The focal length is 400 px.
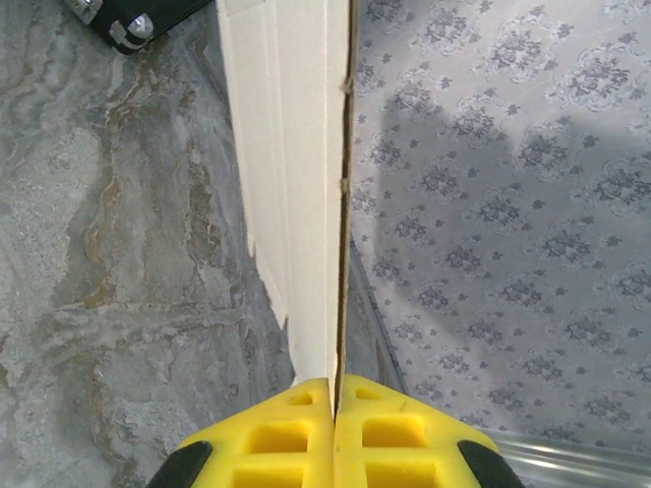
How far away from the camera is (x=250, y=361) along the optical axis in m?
0.467

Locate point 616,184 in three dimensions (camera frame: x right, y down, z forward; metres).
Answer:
(0.312, -0.065, 0.424)

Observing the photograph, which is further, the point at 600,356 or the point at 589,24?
the point at 600,356

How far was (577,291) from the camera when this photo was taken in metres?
0.486

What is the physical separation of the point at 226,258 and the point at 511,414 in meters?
0.490

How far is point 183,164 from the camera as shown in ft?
1.444

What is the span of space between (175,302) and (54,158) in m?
0.172

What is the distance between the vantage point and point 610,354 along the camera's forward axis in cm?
48.9

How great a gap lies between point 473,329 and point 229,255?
373 mm

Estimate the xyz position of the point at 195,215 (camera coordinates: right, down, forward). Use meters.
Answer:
(-0.146, -0.033, 0.442)

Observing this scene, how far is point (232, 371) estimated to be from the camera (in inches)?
17.58

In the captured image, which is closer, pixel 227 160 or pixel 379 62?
pixel 227 160

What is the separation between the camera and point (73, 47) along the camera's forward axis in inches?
14.63

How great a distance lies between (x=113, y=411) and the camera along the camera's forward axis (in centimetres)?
35.2

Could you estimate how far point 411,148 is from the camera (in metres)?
0.544

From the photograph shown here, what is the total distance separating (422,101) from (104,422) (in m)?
0.496

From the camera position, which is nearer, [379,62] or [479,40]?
[479,40]

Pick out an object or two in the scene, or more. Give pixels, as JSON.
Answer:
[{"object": "paper box", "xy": [296, 183]}]
